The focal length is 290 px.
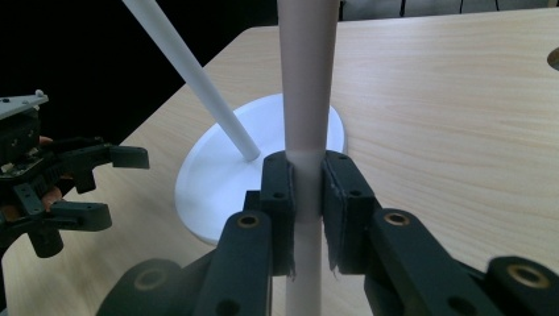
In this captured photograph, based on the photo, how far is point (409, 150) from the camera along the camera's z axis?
0.257 meters

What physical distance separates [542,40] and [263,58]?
365 mm

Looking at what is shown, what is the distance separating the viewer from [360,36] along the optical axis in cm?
41.9

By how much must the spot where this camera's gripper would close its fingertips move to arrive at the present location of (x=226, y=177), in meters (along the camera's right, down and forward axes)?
(-0.068, 0.015, 0.207)

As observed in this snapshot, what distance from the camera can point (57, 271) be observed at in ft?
1.147

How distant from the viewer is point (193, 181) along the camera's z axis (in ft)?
1.111

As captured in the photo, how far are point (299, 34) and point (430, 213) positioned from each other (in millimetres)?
192

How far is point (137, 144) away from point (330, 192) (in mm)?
475

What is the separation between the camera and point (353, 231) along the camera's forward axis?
7.5 cm

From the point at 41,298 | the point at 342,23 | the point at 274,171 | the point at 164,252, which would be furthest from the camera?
the point at 342,23

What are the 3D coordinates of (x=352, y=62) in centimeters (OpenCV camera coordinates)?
(9.9, -12.8, 38.4)

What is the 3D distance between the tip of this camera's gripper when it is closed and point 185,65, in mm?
170

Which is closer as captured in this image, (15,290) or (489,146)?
(489,146)

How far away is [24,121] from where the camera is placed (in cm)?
25.8

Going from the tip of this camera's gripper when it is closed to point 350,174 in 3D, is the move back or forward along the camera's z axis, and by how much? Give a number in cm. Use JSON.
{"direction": "back", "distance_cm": 2.8}

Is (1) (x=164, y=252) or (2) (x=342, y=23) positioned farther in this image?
(2) (x=342, y=23)

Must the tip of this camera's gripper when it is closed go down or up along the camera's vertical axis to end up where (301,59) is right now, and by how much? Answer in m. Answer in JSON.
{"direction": "up", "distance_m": 0.032}

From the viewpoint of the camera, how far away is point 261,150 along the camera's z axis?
0.323 m

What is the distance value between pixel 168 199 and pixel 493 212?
326 millimetres

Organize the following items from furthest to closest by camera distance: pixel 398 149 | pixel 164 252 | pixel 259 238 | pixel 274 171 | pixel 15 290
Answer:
pixel 15 290 → pixel 164 252 → pixel 398 149 → pixel 274 171 → pixel 259 238

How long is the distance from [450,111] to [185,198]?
0.287 m

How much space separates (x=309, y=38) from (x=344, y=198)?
0.042m

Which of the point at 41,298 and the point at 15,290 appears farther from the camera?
the point at 15,290

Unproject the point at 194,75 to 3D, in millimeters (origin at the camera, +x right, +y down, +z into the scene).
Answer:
(-72, -70, 243)

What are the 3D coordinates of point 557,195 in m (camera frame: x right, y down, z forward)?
(0.183, 0.025, 0.188)

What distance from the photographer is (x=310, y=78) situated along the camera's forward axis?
7.8cm

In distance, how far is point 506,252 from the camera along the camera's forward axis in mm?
179
